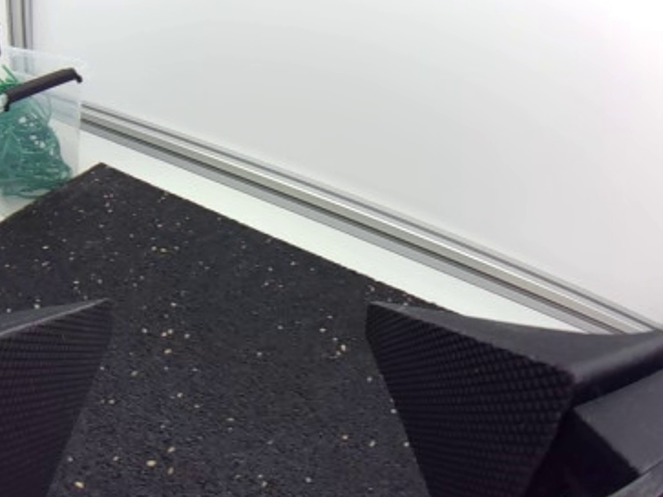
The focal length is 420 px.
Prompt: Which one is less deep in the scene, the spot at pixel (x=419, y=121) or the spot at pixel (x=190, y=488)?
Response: The spot at pixel (x=190, y=488).

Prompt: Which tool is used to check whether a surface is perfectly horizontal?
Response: A spirit level.

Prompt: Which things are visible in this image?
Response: Two black gripper fingers, a speckled black mat, a clear container holding green strands, a black object at the container's rim, a white panel and metallic rails are visible.

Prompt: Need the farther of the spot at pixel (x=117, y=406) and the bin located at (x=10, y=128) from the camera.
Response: The bin located at (x=10, y=128).

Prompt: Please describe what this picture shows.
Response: The picture shows the two black textured fingers of a gripper over a dark speckled mat, with a translucent container of green strands at the left and a white panel with a metallic rail behind.

